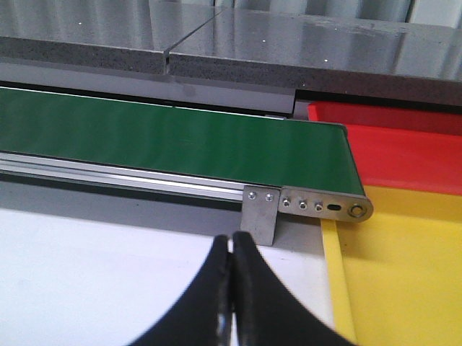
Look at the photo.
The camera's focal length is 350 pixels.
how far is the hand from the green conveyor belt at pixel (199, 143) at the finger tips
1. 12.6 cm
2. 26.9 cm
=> 2.
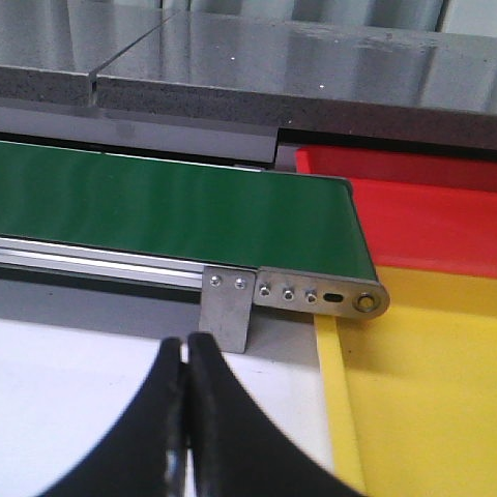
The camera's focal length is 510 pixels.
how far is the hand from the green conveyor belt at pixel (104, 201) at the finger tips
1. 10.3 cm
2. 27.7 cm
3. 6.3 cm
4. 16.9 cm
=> 2.
